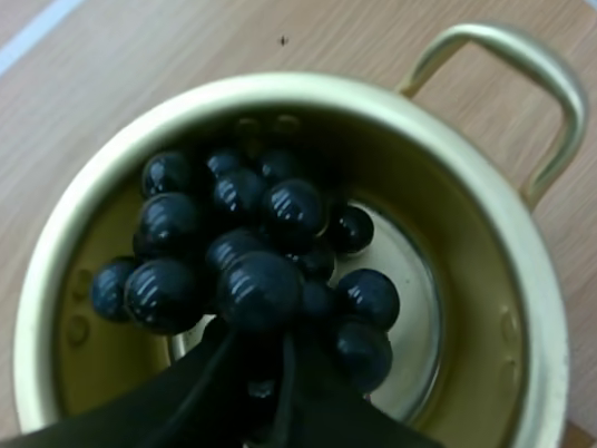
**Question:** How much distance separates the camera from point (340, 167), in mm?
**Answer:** Approx. 169 millimeters.

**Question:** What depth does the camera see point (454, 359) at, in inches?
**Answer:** Approx. 6.8 inches.

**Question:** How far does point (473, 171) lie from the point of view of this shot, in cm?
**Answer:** Approx. 12.4 centimeters.

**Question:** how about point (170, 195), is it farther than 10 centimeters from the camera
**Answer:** Yes.

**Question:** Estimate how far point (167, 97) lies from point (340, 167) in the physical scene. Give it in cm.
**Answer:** Approx. 10.9 centimeters.

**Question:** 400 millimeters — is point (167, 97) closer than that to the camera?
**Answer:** Yes.

